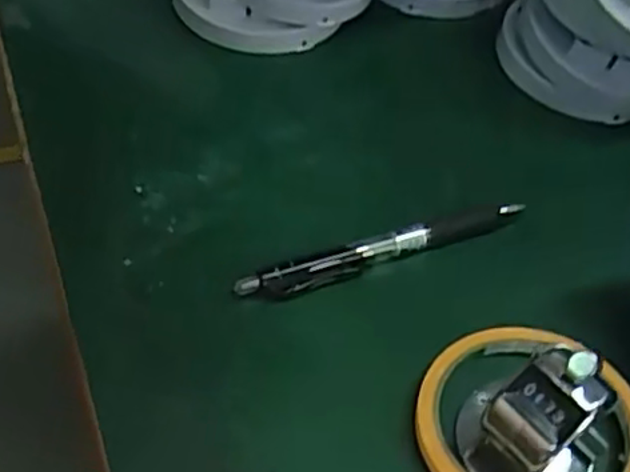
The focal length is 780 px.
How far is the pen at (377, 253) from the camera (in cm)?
36.2
